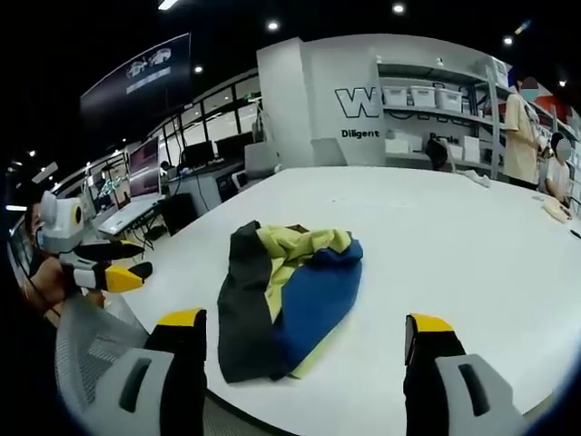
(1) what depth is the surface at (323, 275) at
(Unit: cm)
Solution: That's 30.3 cm.
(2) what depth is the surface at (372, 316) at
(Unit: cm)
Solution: That's 23.3 cm.
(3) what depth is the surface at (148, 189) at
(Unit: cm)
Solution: That's 56.3 cm.
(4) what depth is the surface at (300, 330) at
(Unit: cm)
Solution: That's 19.9 cm.
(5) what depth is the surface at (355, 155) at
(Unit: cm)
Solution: That's 254.6 cm.
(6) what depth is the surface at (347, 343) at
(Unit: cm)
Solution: That's 20.2 cm.
